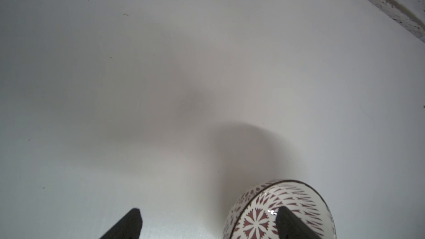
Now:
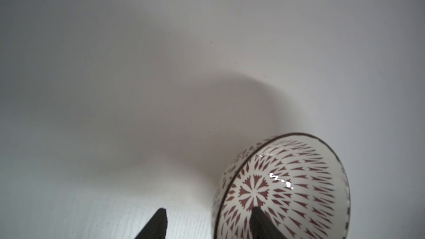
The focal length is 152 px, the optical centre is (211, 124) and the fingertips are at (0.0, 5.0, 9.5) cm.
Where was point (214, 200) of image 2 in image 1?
[224, 233]
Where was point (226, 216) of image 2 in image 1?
out of view
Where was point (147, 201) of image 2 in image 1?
[167, 231]
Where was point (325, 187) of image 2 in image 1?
[315, 221]
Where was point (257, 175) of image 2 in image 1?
[258, 208]
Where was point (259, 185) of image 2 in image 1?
[260, 217]
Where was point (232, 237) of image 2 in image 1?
out of view
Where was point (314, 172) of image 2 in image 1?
[306, 208]
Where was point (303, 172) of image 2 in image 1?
[297, 207]
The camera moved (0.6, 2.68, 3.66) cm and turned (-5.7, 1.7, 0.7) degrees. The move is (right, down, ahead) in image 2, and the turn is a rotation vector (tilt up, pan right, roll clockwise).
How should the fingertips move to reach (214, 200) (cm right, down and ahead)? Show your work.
In image 1: (224, 233)
Lens distortion: small, but non-square pixels can throw off triangulation
Depth by eye ~ 12.3 cm
Right of the camera ~ 0.3 cm
Down from the camera ~ 5.7 cm
Offset = (right, down, depth) - fingertips = (0.3, 5.7, 12.3) - (0.0, 5.0, 9.5) = (0.3, 0.7, 2.8) cm
Between the fingers? no
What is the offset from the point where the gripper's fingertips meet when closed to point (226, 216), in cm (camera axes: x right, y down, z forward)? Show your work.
In image 1: out of view, so can't triangulate
Depth by eye ~ 13.2 cm
Right of the camera ~ 1.3 cm
Down from the camera ~ 7.5 cm
Offset = (right, down, depth) - fingertips = (1.3, 7.5, 13.2) - (0.0, 5.0, 9.5) = (1.3, 2.5, 3.7) cm
Between the fingers? no
